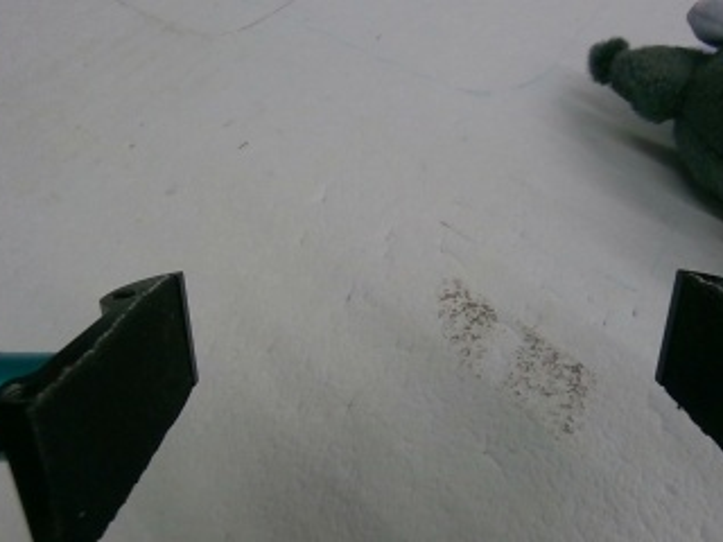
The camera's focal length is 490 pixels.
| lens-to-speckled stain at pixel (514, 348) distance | 0.140 m |
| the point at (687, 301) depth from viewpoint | 0.082 m |
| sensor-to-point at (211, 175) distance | 0.181 m |
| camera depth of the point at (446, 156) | 0.183 m |
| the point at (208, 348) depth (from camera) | 0.144 m |
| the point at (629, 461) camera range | 0.122 m |
